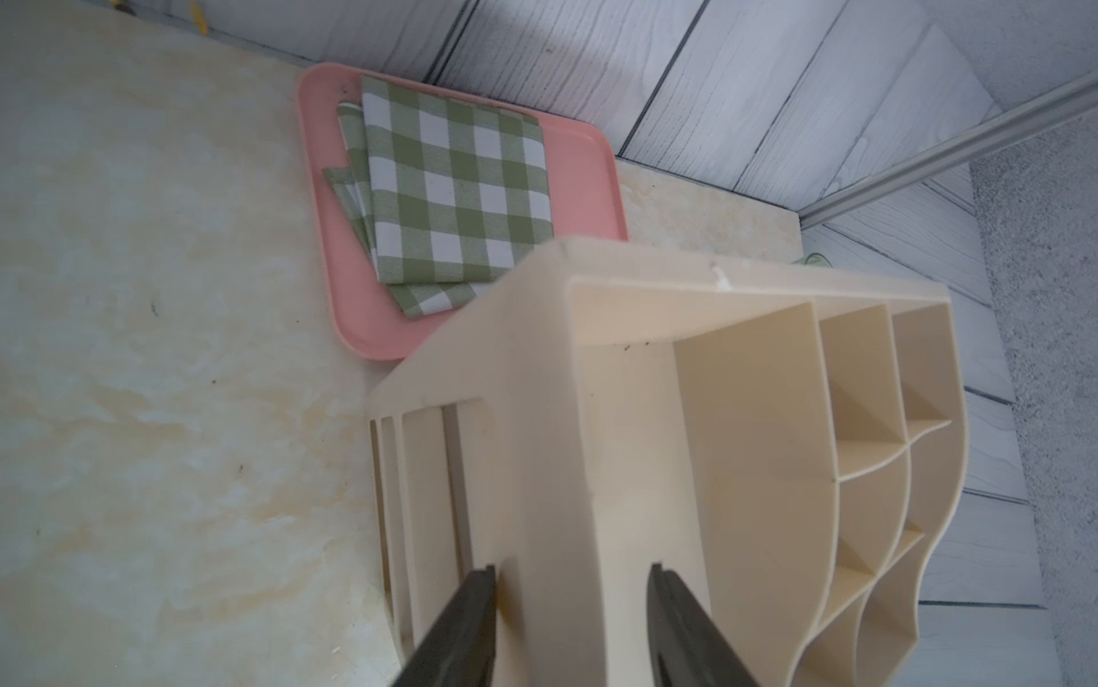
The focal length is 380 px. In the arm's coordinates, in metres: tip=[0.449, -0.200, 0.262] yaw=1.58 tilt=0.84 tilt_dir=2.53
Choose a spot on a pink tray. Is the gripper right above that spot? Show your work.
Pink tray: at (333, 239)
Spot straight below the gripper: (390, 483)
Offset right in the image: about -0.054 m
Offset up in the image: about 0.170 m
Image right, in the arm's axes = (cos(yaw), sin(yaw)) = (cos(1.58), sin(1.58)) = (-0.009, 1.000)
Image up, in the arm's axes = (-sin(yaw), cos(yaw)) = (-1.000, -0.009)
Move = offset right * image right + offset up * image up = -0.054 * (-0.009, 1.000) + 0.170 * (-1.000, -0.009) = (-0.170, -0.056) m
Goal = tip + move = (0.449, -0.200) + (-0.170, -0.056) = (0.279, -0.256) m
Length of the move = sqrt((-0.170)^2 + (-0.056)^2) = 0.179 m
Lined up (within 0.02 m)? 0.179 >= 0.02, so no
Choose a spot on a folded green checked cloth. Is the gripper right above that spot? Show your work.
Folded green checked cloth: at (458, 184)
Spot straight below the gripper: (390, 483)
Offset right in the image: about 0.034 m
Offset up in the image: about 0.233 m
Image right, in the arm's axes = (cos(yaw), sin(yaw)) = (cos(1.58), sin(1.58)) = (-0.009, 1.000)
Image up, in the arm's axes = (-sin(yaw), cos(yaw)) = (-1.000, -0.009)
Move = offset right * image right + offset up * image up = 0.034 * (-0.009, 1.000) + 0.233 * (-1.000, -0.009) = (-0.233, 0.032) m
Goal = tip + move = (0.449, -0.200) + (-0.233, 0.032) = (0.216, -0.168) m
Length of the move = sqrt((-0.233)^2 + 0.032^2) = 0.235 m
Lined up (within 0.02 m)? 0.235 >= 0.02, so no
